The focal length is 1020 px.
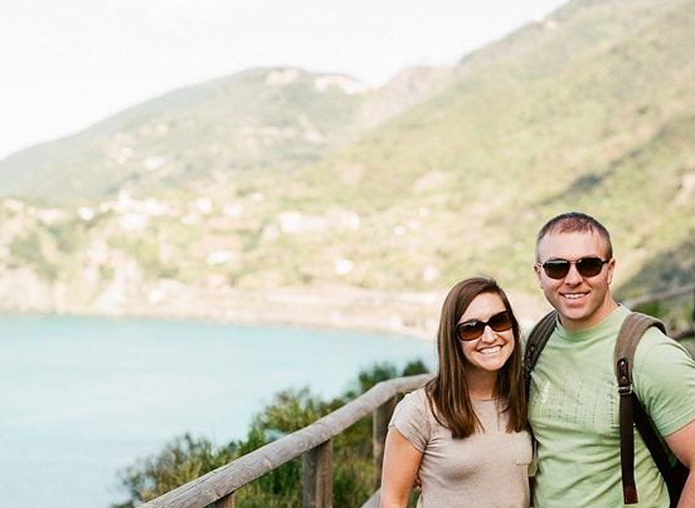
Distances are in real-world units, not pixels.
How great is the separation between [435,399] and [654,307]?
11.9 metres

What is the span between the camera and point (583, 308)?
94.8 inches

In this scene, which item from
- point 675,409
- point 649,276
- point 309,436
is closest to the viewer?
point 675,409

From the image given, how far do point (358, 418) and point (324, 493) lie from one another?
0.32m

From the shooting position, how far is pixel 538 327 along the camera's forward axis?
8.60 feet

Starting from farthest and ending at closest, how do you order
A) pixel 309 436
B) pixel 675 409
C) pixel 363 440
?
pixel 363 440
pixel 309 436
pixel 675 409

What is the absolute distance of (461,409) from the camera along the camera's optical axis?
7.82 ft

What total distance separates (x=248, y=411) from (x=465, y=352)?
72.8 meters

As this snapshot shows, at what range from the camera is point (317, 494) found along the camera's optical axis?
3.46 meters

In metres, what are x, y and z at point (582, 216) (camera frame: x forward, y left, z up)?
(2.47, -0.54, 0.08)

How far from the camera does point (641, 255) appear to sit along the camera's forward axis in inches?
2823

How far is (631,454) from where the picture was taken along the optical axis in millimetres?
2308

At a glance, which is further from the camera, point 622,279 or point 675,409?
point 622,279

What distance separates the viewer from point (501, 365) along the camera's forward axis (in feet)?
7.93

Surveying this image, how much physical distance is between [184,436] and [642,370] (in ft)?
23.3

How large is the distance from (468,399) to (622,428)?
34 centimetres

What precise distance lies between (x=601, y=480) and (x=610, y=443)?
0.30 ft

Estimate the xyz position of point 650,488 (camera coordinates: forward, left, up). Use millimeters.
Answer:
(2371, -678, -531)

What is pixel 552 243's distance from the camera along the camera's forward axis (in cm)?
244

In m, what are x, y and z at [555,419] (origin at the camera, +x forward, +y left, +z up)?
(2.43, -0.48, -0.39)

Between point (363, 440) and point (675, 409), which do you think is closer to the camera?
point (675, 409)

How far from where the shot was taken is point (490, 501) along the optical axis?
2422mm

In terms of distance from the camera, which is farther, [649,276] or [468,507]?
[649,276]
